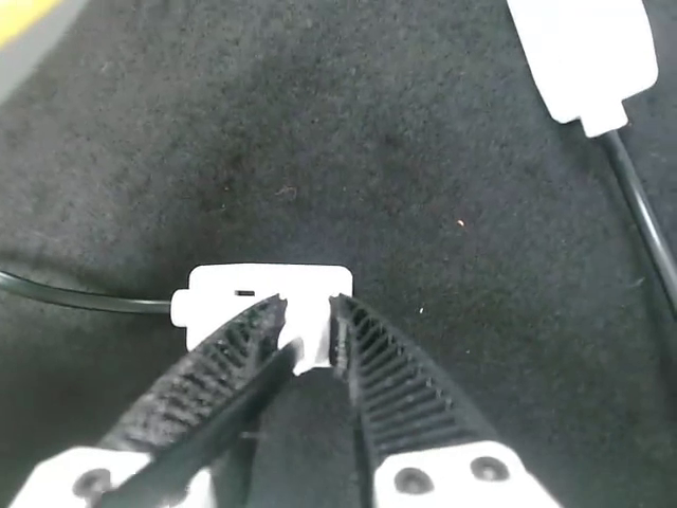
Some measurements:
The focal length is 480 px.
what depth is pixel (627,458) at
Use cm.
14.6
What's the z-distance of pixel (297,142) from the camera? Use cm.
15.8
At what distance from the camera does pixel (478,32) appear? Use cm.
15.4
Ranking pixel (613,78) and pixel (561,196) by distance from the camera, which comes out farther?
pixel (561,196)
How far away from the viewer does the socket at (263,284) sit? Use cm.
13.4
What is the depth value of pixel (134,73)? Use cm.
16.4
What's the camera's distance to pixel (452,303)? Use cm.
15.2
